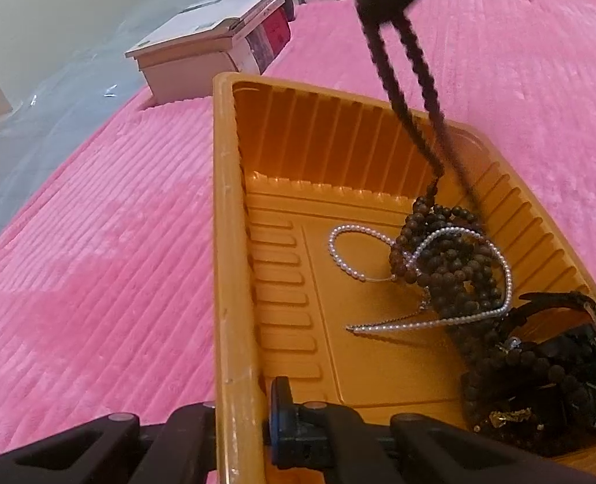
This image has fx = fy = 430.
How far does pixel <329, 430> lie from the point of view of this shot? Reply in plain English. Roughly 9.4 centimeters from the viewpoint.
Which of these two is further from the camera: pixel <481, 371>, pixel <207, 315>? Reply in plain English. Pixel <207, 315> is the farther one.
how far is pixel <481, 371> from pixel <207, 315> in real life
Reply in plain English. Best guess: 19.2 centimeters.
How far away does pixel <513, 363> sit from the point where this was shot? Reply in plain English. 17.3 centimeters.
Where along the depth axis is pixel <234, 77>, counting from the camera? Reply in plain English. Looks like 24.7 centimeters.
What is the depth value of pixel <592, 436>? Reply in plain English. It's roughly 13.9 centimeters from the lens.
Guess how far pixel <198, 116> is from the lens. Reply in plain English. Somewhere near 53.7 centimeters.
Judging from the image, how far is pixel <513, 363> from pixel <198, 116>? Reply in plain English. Around 48.2 centimeters, point to point.
